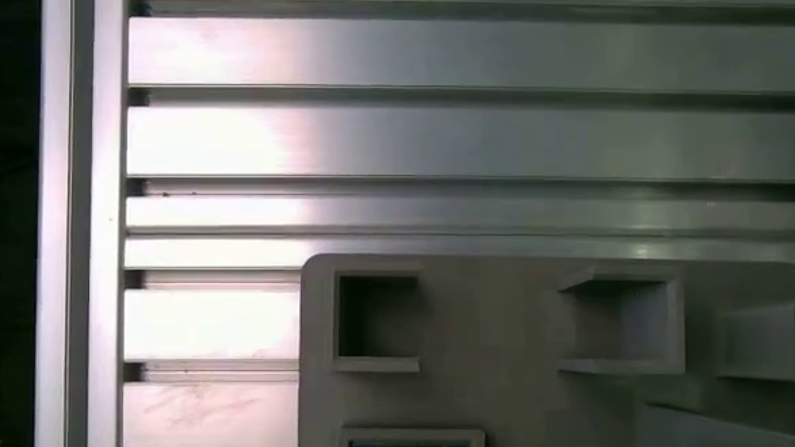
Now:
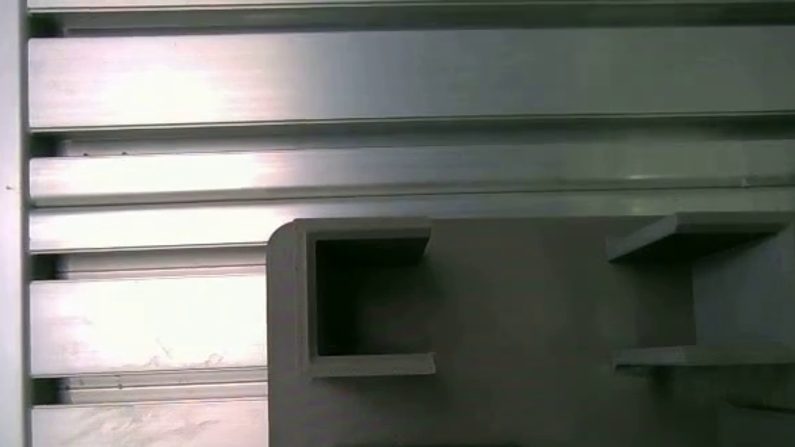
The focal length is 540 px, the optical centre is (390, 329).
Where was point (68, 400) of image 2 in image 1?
[147, 379]
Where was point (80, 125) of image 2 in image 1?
[164, 173]
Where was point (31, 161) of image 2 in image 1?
[128, 200]
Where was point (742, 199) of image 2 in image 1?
[665, 246]
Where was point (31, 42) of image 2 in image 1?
[130, 110]
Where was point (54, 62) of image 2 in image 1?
[146, 126]
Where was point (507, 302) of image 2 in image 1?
[478, 319]
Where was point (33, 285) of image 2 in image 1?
[126, 293]
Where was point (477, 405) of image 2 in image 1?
[453, 395]
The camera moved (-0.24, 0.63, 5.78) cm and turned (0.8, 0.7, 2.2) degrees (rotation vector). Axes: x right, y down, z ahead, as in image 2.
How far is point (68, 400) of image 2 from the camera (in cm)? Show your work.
Same point in image 1: (147, 379)
Lens distortion: small
Without the rotation = (147, 379) rotated by (-0.8, -0.7, -2.2) degrees = (141, 396)
Parallax in x = 141 - 68 = 73 px
Pixels from centre = 141 - 390 = -249 px
Depth = (focal length * move right - pixels from centre * move ahead) / parallax = (540 * (-0.24) - (-249) * 5.78) / 73 = (-129.6 - (-1439.22)) / 73 = 1309.62 / 73 = 17.9 cm
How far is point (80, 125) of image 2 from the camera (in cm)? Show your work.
Same point in image 1: (164, 173)
Lens distortion: small
Without the rotation = (164, 173) rotated by (-0.8, -0.7, -2.2) degrees = (151, 189)
Parallax in x = 151 - 80 = 71 px
Pixels from centre = 151 - 390 = -239 px
Depth = (focal length * move right - pixels from centre * move ahead) / parallax = (540 * (-0.24) - (-239) * 5.78) / 71 = (-129.6 - (-1381.42)) / 71 = 1251.82 / 71 = 17.6 cm
